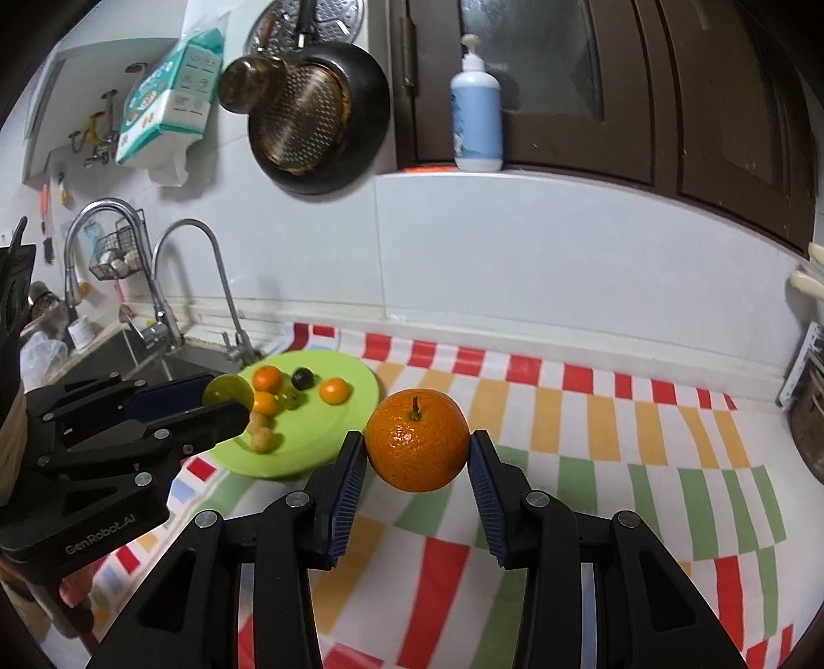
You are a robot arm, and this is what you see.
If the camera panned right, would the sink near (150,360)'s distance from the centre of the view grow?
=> yes
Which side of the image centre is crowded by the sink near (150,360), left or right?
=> left
